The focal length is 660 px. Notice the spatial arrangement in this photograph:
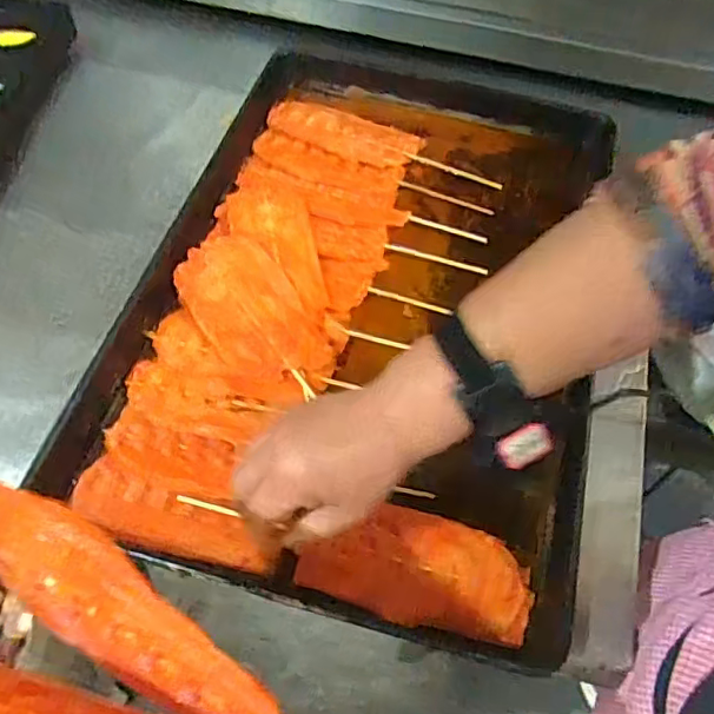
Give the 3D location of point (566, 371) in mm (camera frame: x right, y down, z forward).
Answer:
(116, 8, 369)

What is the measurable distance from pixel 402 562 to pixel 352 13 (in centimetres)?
74.3

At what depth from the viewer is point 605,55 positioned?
862 millimetres

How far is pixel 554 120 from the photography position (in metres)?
0.78

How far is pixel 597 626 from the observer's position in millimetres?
511

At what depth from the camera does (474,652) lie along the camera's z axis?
442 millimetres

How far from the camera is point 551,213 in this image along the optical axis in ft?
2.36

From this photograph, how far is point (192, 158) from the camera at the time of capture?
753 mm

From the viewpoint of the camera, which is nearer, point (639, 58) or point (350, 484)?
point (350, 484)

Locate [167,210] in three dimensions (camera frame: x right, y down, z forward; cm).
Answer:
(-20.5, -15.9, 72.1)

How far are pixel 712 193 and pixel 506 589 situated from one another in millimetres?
311

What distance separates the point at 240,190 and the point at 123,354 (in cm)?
21.1

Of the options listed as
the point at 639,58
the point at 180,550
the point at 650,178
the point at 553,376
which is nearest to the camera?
the point at 650,178

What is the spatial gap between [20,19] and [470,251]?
1.987 ft

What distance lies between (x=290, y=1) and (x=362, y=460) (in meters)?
0.76

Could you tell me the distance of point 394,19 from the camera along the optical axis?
897 millimetres

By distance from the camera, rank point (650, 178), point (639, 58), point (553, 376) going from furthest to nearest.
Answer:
point (639, 58) > point (553, 376) > point (650, 178)

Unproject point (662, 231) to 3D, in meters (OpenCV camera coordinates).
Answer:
(0.147, -0.060, 0.320)

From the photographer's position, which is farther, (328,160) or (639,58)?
(639,58)

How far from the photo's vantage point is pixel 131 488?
1.695 feet

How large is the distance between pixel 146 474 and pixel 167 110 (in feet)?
1.55

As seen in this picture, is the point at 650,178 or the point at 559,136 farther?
the point at 559,136

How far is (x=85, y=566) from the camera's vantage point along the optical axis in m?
0.26
